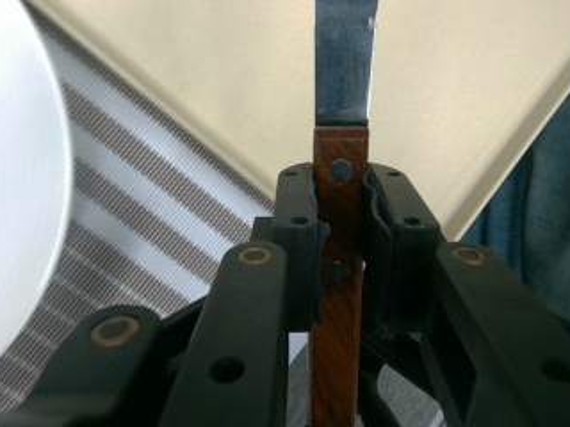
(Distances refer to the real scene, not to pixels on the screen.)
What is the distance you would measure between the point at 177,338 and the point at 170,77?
0.452 ft

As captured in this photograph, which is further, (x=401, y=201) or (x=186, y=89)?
(x=186, y=89)

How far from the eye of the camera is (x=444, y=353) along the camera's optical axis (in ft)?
0.237

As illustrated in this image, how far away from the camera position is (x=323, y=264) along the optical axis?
3.96 inches

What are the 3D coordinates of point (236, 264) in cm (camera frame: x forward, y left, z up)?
(7.2, 0.9, -0.9)

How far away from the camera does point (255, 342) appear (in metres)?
0.054

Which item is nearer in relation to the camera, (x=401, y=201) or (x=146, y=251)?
(x=401, y=201)

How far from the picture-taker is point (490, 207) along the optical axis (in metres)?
0.272

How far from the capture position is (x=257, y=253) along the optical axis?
0.076m

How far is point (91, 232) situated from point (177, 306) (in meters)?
0.050

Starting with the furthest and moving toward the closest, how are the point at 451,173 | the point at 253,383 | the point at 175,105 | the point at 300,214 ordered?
the point at 451,173 → the point at 175,105 → the point at 300,214 → the point at 253,383

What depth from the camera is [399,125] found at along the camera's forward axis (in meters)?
0.192

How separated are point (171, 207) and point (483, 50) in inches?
7.06

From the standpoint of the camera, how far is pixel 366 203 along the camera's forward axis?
0.303ft

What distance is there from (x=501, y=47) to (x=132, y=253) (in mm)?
215

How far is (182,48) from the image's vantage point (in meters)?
0.175

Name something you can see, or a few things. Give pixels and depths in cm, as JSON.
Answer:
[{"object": "knife", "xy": [339, 267], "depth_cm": 10.1}, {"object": "tray", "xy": [469, 98], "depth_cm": 19.8}]

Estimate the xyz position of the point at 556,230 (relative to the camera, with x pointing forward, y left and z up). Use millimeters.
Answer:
(246, -182, -11)
